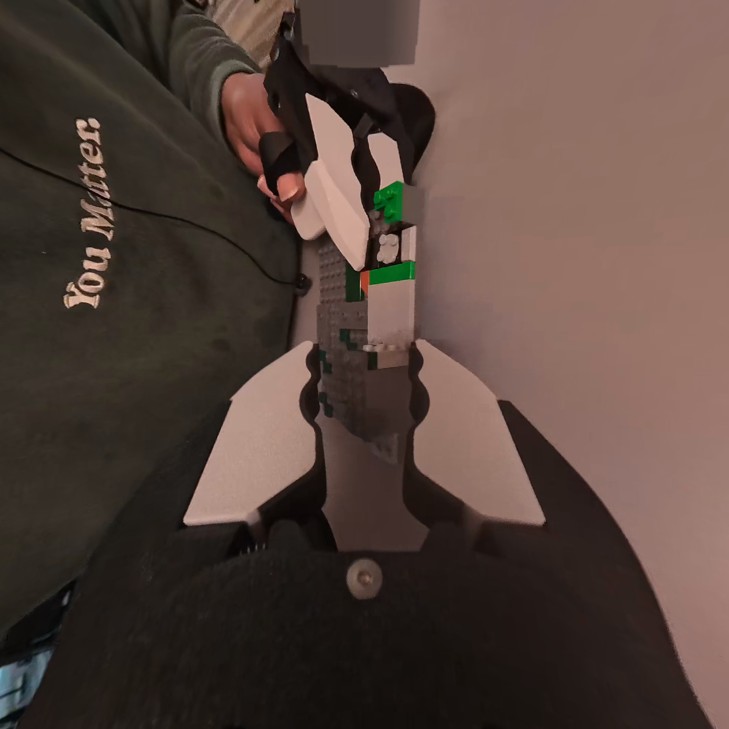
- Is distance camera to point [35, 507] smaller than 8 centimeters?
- no
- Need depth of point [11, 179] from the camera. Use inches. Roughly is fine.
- 6 inches
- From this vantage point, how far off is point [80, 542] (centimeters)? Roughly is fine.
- 18 centimeters
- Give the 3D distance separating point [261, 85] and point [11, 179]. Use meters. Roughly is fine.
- 0.15 meters
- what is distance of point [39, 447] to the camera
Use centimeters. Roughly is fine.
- 16 centimeters
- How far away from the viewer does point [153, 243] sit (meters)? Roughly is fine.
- 0.21 meters
